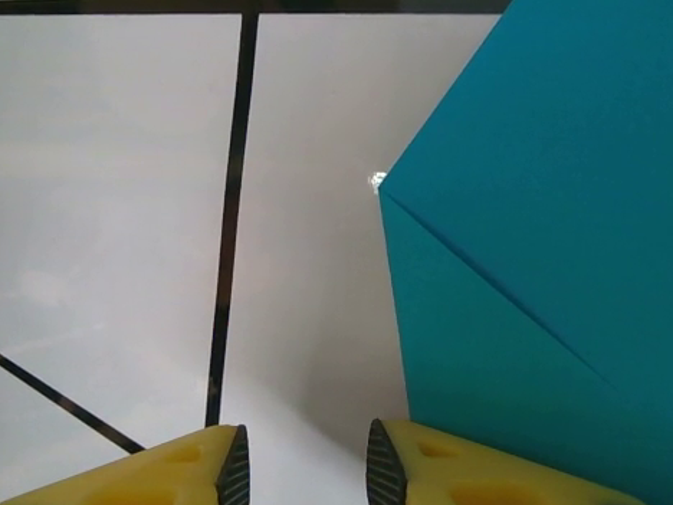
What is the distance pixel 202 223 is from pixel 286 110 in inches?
1.18

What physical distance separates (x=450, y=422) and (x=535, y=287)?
0.081ft

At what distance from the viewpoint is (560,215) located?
0.242 feet

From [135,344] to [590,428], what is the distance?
0.311 ft

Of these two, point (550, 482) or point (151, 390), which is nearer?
point (550, 482)

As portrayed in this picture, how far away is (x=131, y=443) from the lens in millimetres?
134

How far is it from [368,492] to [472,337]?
0.122ft

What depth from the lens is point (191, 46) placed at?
107mm

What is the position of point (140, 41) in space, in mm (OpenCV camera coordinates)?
(-41, -44, 115)

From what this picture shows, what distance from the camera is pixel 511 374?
0.262 ft

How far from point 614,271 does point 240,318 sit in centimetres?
6.5

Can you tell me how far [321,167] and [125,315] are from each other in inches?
2.51

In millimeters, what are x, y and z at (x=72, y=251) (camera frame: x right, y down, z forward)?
(-66, 0, 137)

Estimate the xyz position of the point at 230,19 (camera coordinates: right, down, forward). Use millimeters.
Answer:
(-19, -42, 101)

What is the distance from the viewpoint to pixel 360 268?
93 mm

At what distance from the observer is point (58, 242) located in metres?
0.14

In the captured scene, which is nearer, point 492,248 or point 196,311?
point 492,248

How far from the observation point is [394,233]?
0.09 meters

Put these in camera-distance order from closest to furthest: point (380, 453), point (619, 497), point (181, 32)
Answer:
point (619, 497) < point (380, 453) < point (181, 32)

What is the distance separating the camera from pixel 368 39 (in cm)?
8.7

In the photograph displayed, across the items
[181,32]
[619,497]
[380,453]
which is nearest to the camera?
[619,497]

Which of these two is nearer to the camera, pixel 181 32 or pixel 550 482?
pixel 550 482

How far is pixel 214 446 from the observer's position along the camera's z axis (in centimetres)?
7.9
